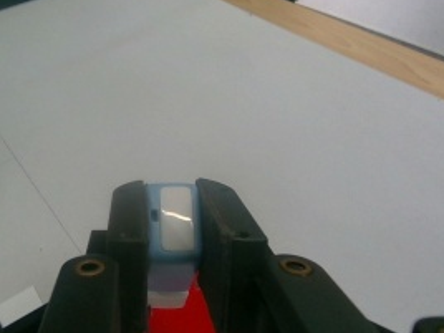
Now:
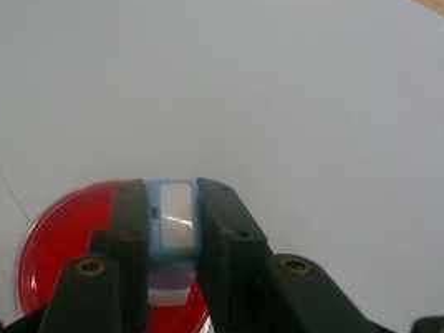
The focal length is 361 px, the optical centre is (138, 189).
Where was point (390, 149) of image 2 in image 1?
[387, 203]
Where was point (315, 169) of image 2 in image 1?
[323, 221]
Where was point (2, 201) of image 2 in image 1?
[68, 251]
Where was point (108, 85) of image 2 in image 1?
[147, 156]
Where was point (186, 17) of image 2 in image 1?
[207, 100]
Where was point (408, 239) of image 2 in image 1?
[408, 277]
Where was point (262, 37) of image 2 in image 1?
[271, 114]
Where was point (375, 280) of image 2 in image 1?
[382, 312]
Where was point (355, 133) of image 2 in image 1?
[355, 190]
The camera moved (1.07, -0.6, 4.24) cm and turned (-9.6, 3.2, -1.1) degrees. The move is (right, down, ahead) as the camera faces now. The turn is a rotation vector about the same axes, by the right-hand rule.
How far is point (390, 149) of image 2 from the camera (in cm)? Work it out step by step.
In image 1: (387, 203)
Lens distortion: small
Without the rotation = (387, 203) rotated by (9.6, -3.2, 1.1) degrees = (360, 147)
Disparity in x = 360 - 390 = -30 px
Pixels from centre = 360 - 138 = 222 px
Depth = (focal length × move right - pixels from centre × move ahead) / disparity = (361 × 1.07 - 222 × 4.24) / (-30) = (386.27 - 941.28) / (-30) = -555.01 / (-30) = 18.5 cm
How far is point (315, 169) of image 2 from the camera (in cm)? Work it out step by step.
In image 1: (323, 221)
Lens distortion: small
Without the rotation = (323, 221) rotated by (9.6, -3.2, 1.1) degrees = (298, 164)
Disparity in x = 298 - 315 = -17 px
Pixels from centre = 298 - 138 = 160 px
Depth = (focal length × move right - pixels from centre × move ahead) / disparity = (361 × 1.07 - 160 × 4.24) / (-17) = (386.27 - 678.4) / (-17) = -292.13 / (-17) = 17.2 cm
